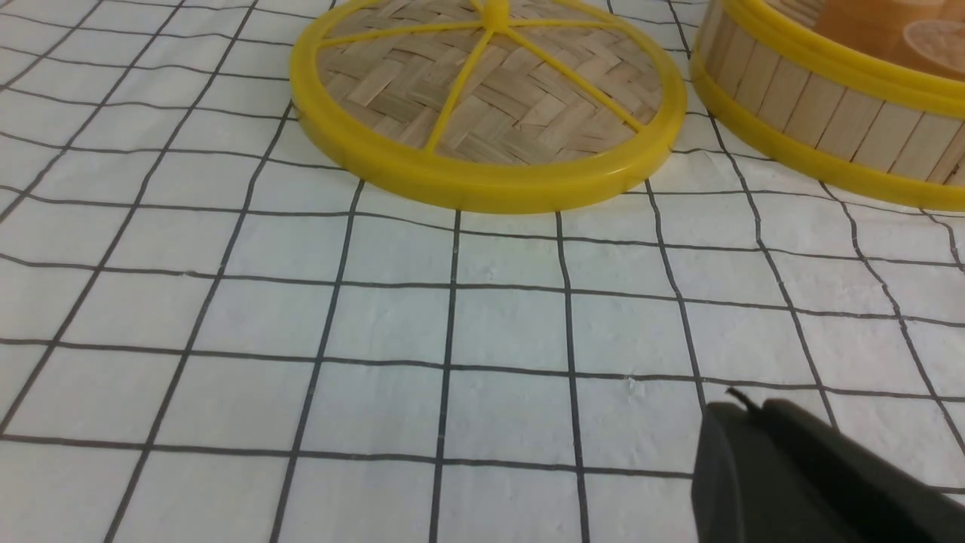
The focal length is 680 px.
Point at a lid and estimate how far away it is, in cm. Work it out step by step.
Pixel: (490, 106)
Opposite edges: (296, 107), (686, 107)
Size in pixels = 686 - 296 = 390 px
Physical size ≈ 20.5 cm
Depth = focal length * physical size / size in pixels = 680 * 20.5 / 390 = 35.7 cm
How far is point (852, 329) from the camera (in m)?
0.283
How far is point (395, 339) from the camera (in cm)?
25.8
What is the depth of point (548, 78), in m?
0.354
